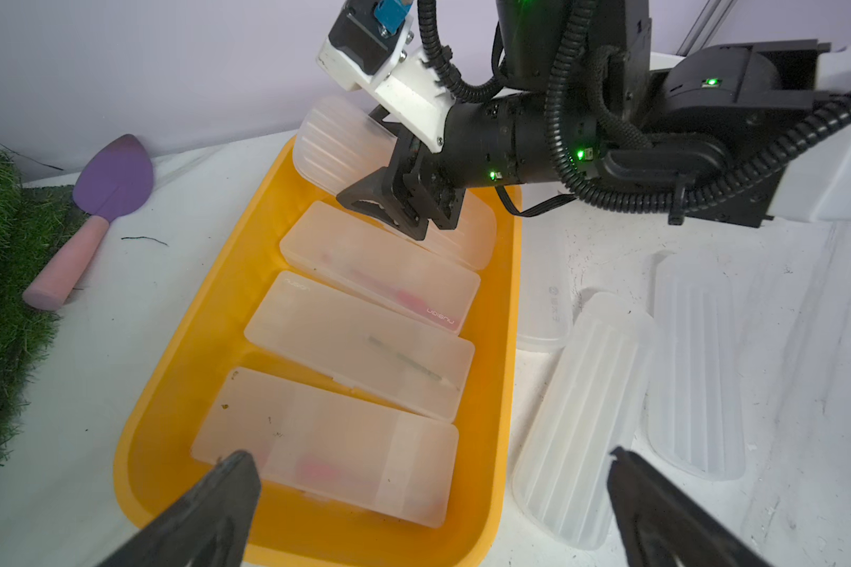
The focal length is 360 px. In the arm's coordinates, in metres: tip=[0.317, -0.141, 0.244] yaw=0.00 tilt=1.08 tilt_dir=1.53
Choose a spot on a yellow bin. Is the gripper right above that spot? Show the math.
Yellow bin: at (329, 540)
Spot straight below the gripper: (415, 511)
Offset right in the picture ≈ -0.055 m
Offset up in the picture ≈ -0.016 m
Picture right, in the arm's axes = (cos(yaw), sin(yaw)) = (cos(0.00), sin(0.00)) = (1.000, 0.000)
Picture up, in the arm's axes = (-sin(yaw), cos(yaw)) = (0.000, 1.000)
Move = offset right * picture right + offset up * picture up = -0.055 * (1.000, 0.000) + (-0.016) * (0.000, 1.000) = (-0.055, -0.016) m
New position = tip + move = (0.317, -0.141) + (-0.055, -0.016) = (0.262, -0.157) m
Distance to move = sqrt((-0.055)^2 + (-0.016)^2) = 0.057 m
Lined up (within 0.02 m)? 0.057 >= 0.02, so no
